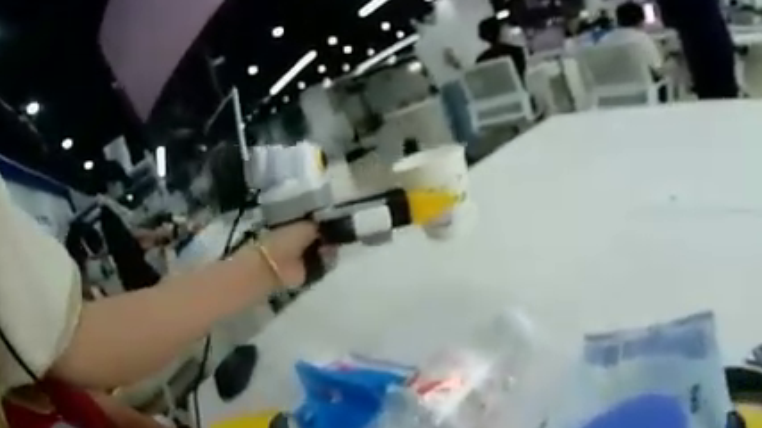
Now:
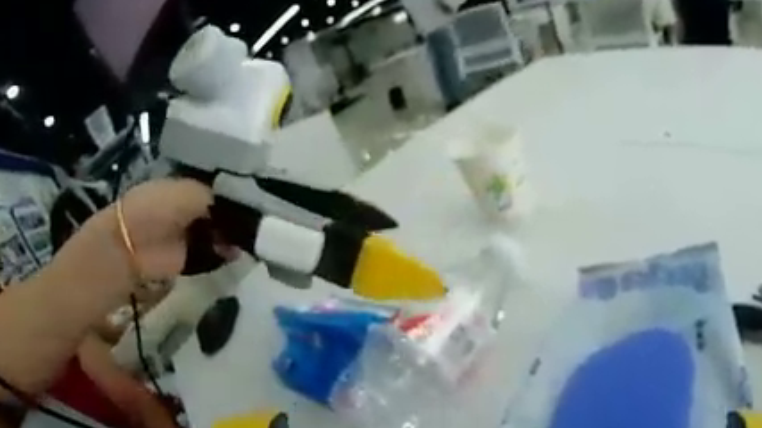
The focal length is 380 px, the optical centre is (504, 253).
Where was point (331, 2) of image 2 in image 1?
[347, 50]
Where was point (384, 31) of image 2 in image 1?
[399, 80]
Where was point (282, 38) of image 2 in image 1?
[299, 83]
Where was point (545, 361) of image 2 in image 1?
[551, 422]
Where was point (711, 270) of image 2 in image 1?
[706, 337]
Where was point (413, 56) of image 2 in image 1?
[427, 107]
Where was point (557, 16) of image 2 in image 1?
[568, 69]
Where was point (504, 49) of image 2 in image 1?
[514, 103]
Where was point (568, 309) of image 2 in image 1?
[574, 374]
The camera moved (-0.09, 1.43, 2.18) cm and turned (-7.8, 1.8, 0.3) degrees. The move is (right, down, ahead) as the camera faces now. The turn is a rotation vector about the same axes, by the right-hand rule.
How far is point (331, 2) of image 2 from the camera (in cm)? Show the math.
Same point in image 1: (347, 50)
Lens distortion: too large to triangulate
Depth ≈ 384.5 cm
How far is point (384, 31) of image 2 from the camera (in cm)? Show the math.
Same point in image 1: (399, 80)
Lens distortion: too large to triangulate
Depth ≈ 418.8 cm
